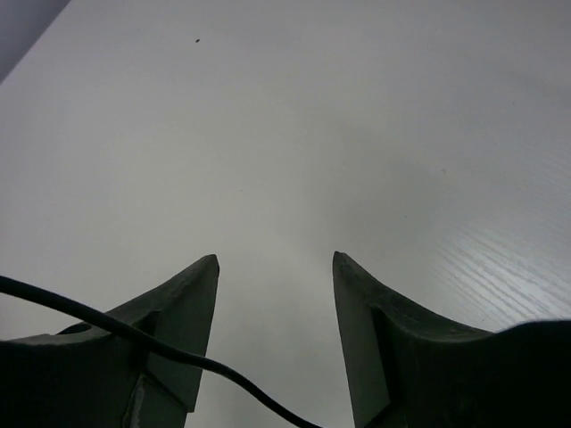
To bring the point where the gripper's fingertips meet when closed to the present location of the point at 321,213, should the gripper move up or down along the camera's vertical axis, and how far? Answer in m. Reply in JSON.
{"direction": "up", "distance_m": 0.022}

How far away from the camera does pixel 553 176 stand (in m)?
0.23

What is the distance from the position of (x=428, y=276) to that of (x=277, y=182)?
137mm

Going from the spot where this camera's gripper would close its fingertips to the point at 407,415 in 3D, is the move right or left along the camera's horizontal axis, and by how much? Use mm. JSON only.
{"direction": "right", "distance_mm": 28}

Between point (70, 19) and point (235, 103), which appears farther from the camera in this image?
point (70, 19)

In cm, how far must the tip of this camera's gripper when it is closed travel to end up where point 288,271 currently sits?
12.2

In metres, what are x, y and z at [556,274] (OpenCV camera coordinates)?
(0.163, 0.035, 0.211)

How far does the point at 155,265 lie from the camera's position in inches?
12.29

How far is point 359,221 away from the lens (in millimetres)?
262

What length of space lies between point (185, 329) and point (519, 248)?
0.21 metres

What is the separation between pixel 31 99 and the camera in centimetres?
45.5

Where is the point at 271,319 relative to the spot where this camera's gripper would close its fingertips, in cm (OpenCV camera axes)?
(-0.6, 5.7, 11.3)

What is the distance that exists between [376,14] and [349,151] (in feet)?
0.44

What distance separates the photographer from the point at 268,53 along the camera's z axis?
0.34 meters

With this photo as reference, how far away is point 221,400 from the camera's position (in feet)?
0.84

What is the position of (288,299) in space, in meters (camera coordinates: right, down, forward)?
(0.001, 0.061, 0.262)

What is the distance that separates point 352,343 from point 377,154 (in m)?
0.19

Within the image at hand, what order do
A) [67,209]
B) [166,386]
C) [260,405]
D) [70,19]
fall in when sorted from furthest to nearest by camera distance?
[70,19] > [67,209] > [260,405] > [166,386]

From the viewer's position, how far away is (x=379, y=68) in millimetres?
293

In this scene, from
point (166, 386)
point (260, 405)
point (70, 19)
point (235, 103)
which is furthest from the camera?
point (70, 19)

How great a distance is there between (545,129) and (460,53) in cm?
8.7

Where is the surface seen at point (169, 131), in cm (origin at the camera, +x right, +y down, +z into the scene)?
(-11.8, -8.6, 35.3)

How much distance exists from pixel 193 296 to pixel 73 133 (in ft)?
1.27

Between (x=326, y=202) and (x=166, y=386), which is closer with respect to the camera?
(x=166, y=386)

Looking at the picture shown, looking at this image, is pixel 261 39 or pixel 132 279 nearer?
pixel 132 279

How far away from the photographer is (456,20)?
0.925 ft

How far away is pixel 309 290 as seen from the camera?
25.9 centimetres
